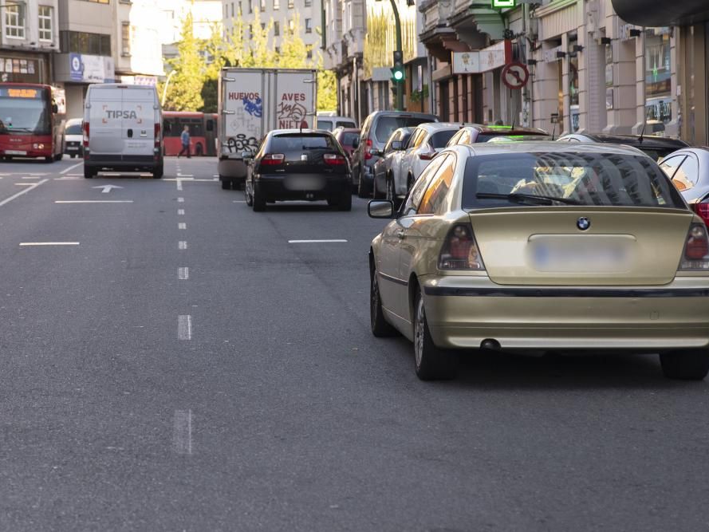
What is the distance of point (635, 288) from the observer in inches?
301

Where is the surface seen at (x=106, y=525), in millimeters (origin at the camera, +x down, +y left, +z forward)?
(919, 879, 5090)

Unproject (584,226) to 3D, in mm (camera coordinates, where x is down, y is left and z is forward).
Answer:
(-212, -1225, 7624)

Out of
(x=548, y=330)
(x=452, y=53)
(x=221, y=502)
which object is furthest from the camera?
(x=452, y=53)

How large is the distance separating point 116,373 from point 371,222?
14.1 meters

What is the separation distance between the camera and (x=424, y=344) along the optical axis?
8069 mm

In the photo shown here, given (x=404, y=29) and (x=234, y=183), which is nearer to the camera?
(x=234, y=183)

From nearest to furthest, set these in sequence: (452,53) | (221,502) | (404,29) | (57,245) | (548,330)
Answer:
(221,502) → (548,330) → (57,245) → (452,53) → (404,29)

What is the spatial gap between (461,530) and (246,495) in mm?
939

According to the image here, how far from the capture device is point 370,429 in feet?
22.5

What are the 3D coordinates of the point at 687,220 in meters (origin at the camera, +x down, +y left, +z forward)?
(-0.25, -1.81, 7.78)

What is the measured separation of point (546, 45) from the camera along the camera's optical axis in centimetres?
3829

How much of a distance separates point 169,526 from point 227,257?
11.5m

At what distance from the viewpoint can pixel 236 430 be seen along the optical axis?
683 cm

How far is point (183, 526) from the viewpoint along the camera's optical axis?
16.6 feet

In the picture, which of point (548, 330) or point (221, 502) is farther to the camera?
point (548, 330)

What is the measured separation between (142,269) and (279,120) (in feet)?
69.4

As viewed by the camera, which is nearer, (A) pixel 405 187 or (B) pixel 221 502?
(B) pixel 221 502

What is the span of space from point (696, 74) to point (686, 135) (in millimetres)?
1333

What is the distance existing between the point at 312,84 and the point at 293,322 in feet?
87.2

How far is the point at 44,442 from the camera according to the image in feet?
21.5

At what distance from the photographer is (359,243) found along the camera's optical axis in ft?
60.7

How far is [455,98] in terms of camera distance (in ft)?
170
